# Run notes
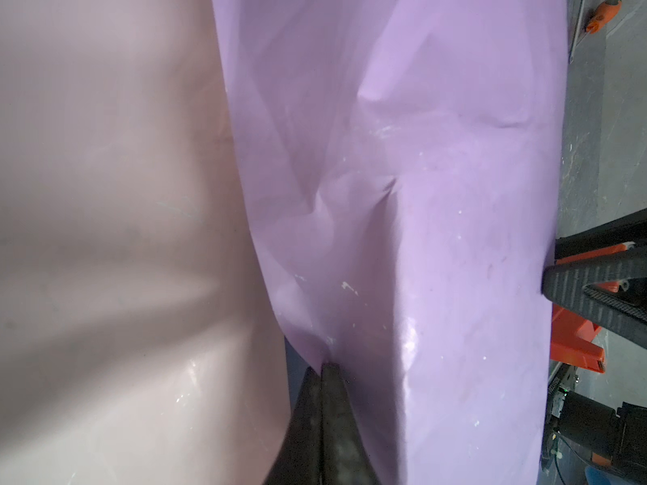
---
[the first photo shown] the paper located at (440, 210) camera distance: 7 cm.
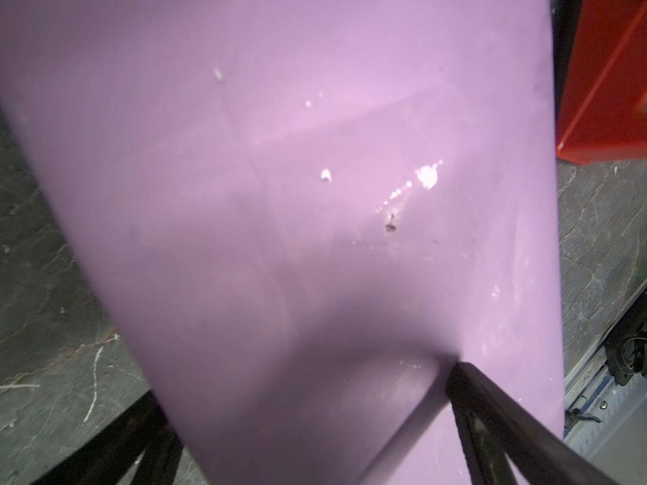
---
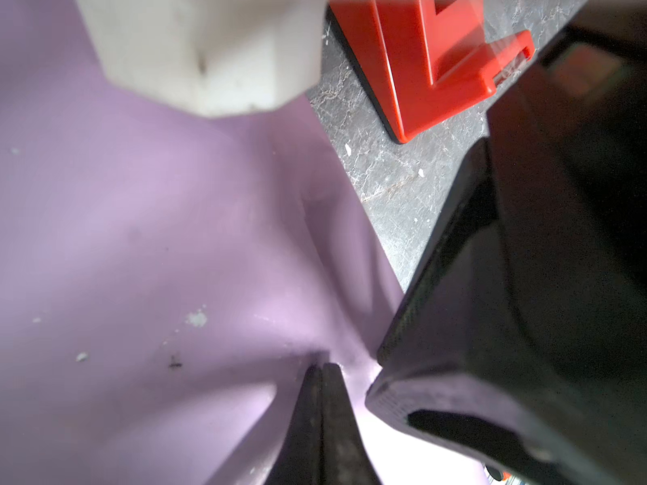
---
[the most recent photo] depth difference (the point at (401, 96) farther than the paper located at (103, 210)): 10 cm.
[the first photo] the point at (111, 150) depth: 9 cm.
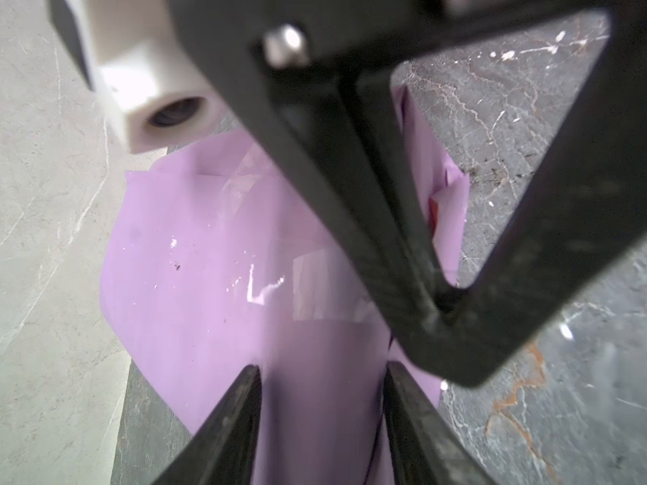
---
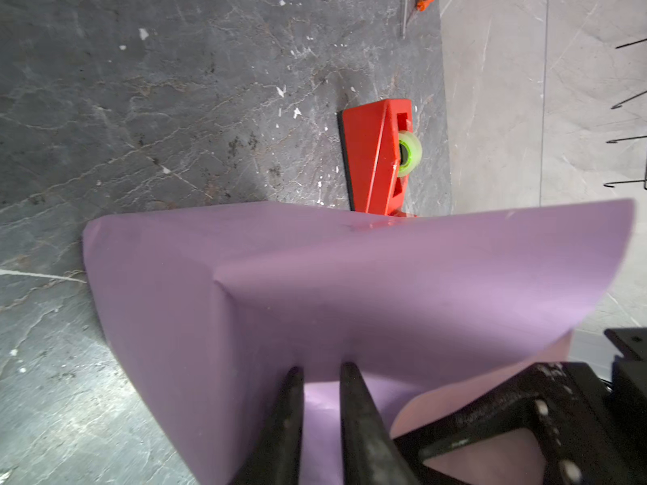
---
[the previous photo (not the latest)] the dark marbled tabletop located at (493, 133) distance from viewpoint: 13 cm.
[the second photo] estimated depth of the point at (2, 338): 10 cm.
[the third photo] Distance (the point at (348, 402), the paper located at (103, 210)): 7 cm.
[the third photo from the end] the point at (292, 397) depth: 9 cm.
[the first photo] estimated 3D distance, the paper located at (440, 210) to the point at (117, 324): 12 cm.
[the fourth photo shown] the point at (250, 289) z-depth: 11 cm.
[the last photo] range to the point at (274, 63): 24 cm.
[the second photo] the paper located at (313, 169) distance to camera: 5 cm.
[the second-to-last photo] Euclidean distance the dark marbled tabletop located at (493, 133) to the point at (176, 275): 18 cm.
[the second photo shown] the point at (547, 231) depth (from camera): 10 cm.
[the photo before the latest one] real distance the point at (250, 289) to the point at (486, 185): 12 cm.
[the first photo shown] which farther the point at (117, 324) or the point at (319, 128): The point at (117, 324).
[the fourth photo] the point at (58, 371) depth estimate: 32 cm.
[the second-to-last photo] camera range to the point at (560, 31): 12 cm.
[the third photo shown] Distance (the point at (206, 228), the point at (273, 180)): 2 cm.
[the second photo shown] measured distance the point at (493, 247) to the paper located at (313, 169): 6 cm.
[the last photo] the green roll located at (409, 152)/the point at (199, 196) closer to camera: The point at (199, 196).
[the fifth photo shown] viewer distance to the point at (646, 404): 9 cm.
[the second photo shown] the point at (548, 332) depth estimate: 11 cm.
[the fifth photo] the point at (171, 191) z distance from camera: 18 cm.
